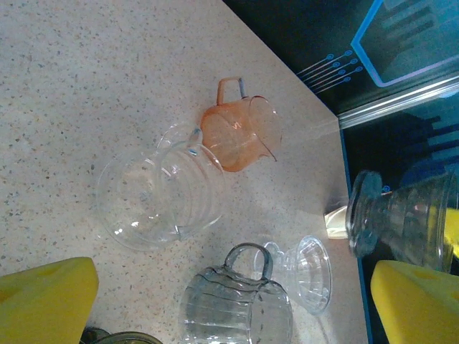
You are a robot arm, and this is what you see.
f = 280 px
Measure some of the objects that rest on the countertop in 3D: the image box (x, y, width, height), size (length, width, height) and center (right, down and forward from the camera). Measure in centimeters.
- clear footed glass: [96, 125, 130, 126]; [18.1, 13.1, 7.8]; [-4.1, 1.3, 31.7] cm

